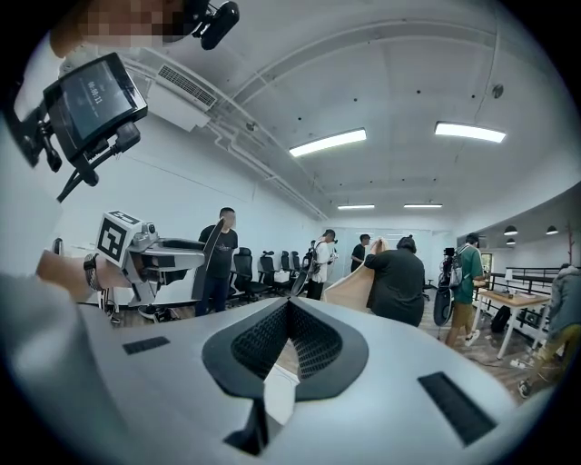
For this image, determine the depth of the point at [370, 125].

200.0 cm.

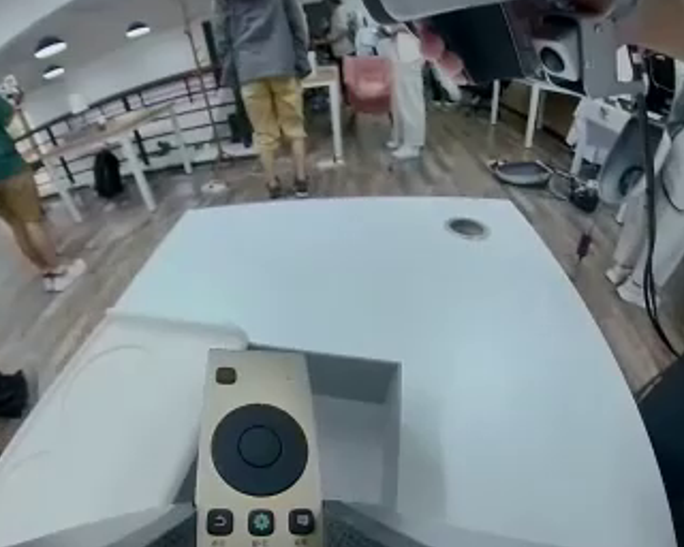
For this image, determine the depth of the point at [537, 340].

32.5 cm.

